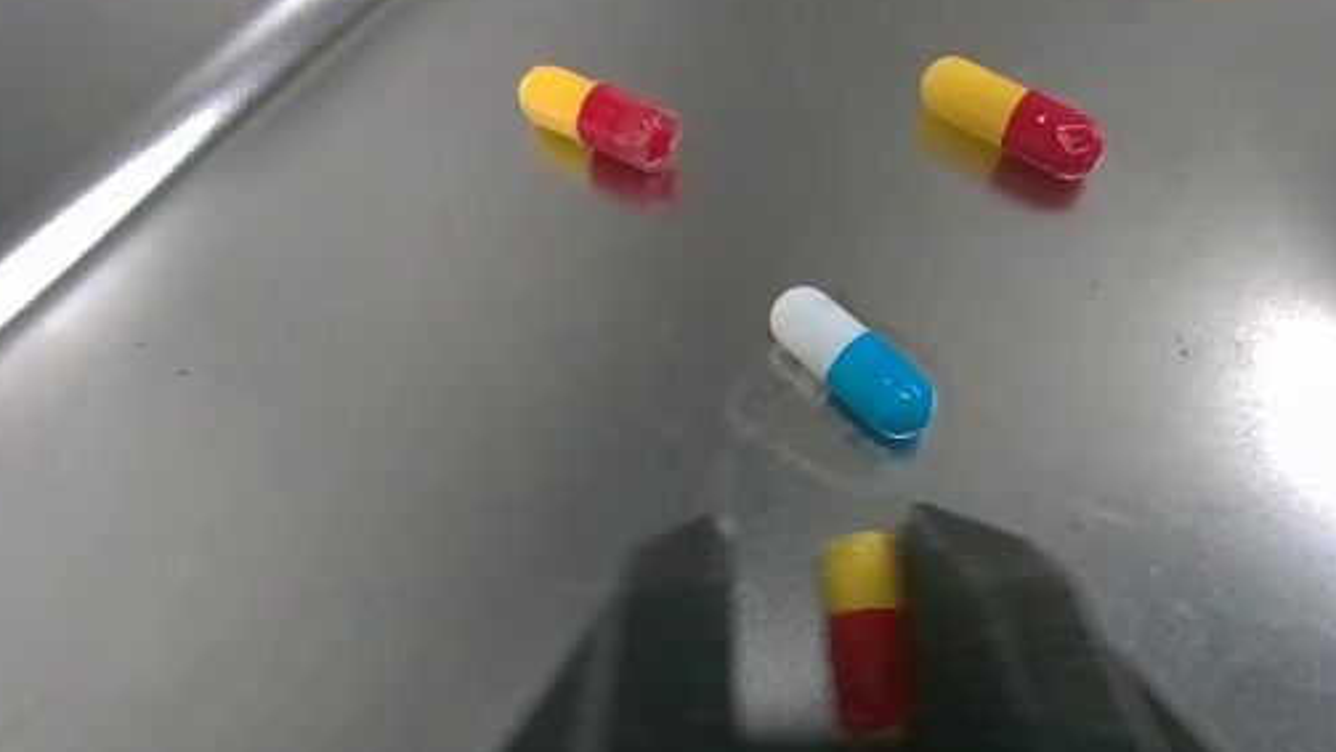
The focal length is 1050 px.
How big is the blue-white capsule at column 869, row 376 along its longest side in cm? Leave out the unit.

2.1

